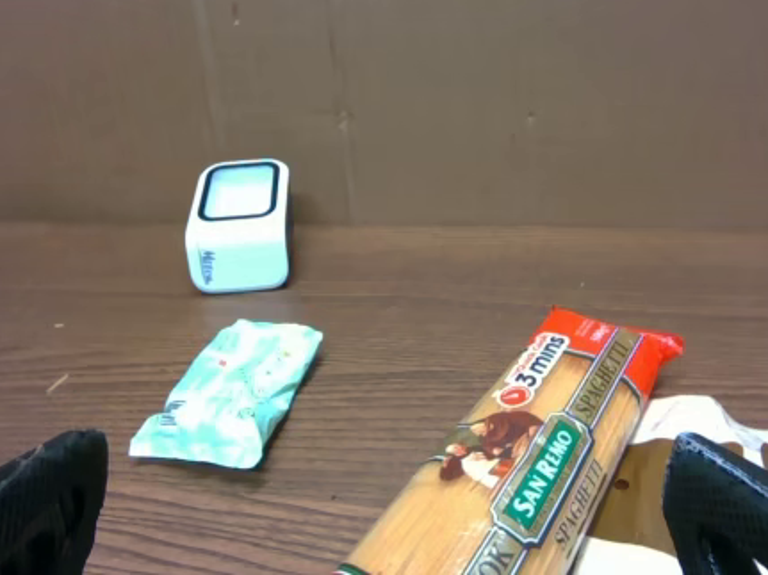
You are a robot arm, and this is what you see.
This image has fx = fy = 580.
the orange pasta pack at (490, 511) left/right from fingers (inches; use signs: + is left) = -1.9
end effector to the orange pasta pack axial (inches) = 4.6
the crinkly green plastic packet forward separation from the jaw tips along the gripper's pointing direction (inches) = 8.3
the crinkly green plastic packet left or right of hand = left
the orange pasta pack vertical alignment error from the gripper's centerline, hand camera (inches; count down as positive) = 5.7
